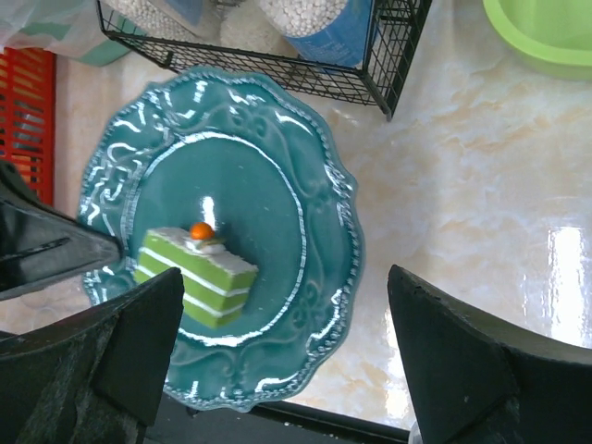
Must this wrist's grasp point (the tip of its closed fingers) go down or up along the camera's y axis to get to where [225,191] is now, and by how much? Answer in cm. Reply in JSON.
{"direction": "up", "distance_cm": 4.1}

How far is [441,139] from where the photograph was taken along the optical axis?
1.002 feet

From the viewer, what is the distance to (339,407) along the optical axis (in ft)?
1.10

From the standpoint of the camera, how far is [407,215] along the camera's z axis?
0.32 meters

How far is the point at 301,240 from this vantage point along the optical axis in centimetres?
20.0

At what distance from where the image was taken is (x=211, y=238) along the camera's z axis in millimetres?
209

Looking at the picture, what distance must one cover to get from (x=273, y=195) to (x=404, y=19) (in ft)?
0.61

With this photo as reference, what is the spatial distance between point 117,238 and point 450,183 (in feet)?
0.86

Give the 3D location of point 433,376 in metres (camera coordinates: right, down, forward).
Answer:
(0.039, 0.043, 0.102)

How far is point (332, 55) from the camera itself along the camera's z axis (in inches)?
9.43

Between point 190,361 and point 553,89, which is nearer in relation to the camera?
point 190,361

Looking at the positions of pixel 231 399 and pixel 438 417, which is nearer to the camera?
pixel 438 417

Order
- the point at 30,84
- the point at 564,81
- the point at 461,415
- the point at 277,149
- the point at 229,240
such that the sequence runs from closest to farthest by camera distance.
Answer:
the point at 461,415 → the point at 277,149 → the point at 229,240 → the point at 564,81 → the point at 30,84

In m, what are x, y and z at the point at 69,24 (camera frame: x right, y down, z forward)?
(-0.231, -0.205, 0.367)

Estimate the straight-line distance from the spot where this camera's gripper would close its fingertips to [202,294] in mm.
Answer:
71

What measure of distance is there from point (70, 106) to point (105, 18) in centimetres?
25.7

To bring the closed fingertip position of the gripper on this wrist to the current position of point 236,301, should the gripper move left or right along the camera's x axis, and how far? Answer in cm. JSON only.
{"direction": "left", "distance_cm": 3.0}

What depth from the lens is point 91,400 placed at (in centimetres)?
7.9

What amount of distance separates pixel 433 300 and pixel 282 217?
115 millimetres

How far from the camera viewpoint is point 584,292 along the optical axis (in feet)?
0.85

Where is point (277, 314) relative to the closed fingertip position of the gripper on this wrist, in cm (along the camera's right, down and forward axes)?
(-0.7, 3.2, 6.0)

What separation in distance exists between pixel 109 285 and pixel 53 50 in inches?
11.79

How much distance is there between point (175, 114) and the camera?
22.6 centimetres

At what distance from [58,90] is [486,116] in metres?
0.58

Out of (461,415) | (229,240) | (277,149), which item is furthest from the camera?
(229,240)

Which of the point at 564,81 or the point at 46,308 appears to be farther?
the point at 46,308

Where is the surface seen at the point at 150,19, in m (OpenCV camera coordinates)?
(-0.121, -0.170, 0.297)
